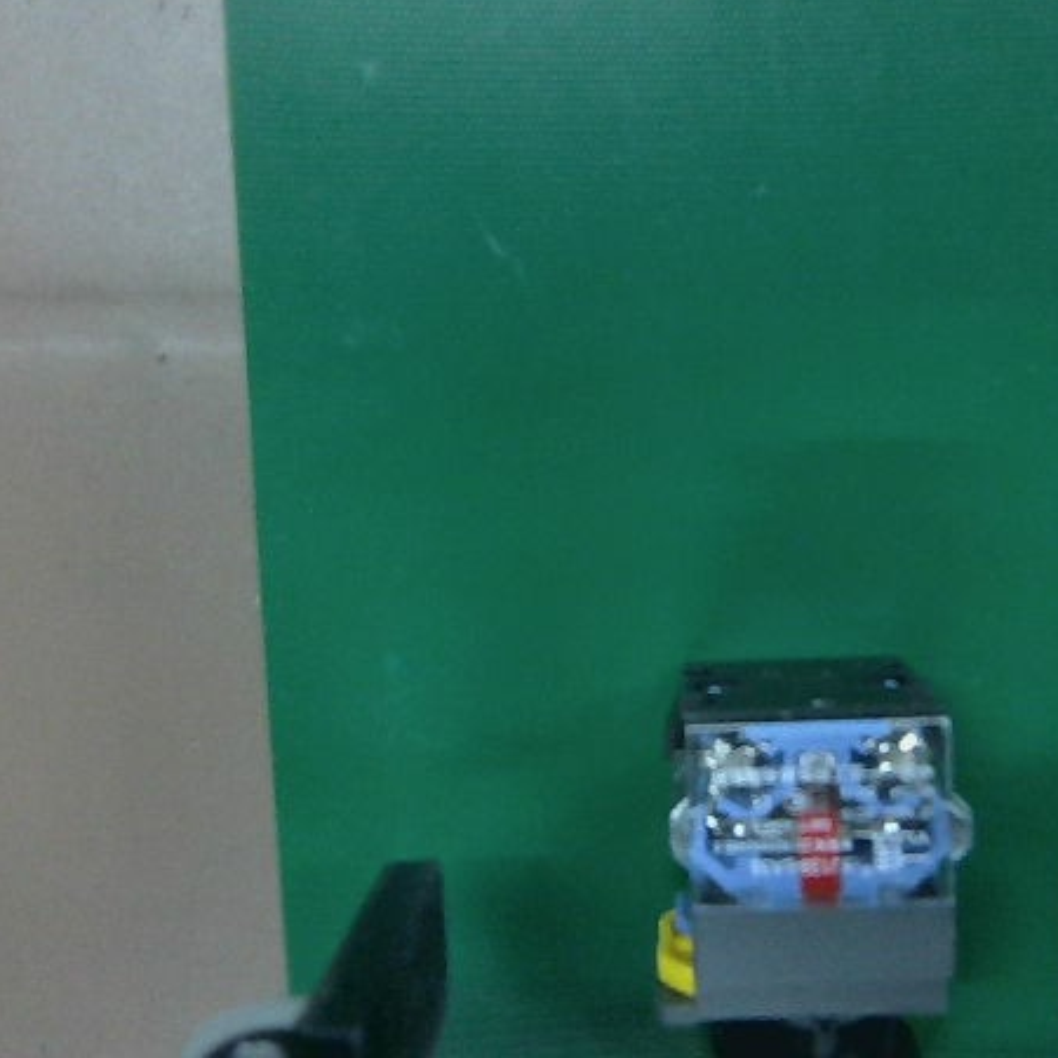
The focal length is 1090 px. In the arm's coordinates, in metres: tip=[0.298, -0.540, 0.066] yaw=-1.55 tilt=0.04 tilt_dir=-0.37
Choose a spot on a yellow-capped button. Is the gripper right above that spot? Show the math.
Yellow-capped button: at (675, 955)
Going straight down, the gripper lands at: (755, 887)
Offset right in the picture ≈ -0.012 m
Offset up in the picture ≈ -0.004 m
Picture right, in the arm's axes = (cos(yaw), sin(yaw)) = (cos(-1.55), sin(-1.55)) = (0.021, -1.000)
Picture up, in the arm's axes = (-sin(yaw), cos(yaw)) = (1.000, 0.021)
Move = offset right × picture right + offset up × picture up = -0.012 × (0.021, -1.000) + (-0.004) × (1.000, 0.021) = (-0.004, 0.012) m
New position = tip + move = (0.298, -0.540) + (-0.004, 0.012) = (0.294, -0.528) m
Length of the move = √((-0.004)² + 0.012²) = 0.013 m
Lined up (within 0.02 m)? 0.013 < 0.02, so yes
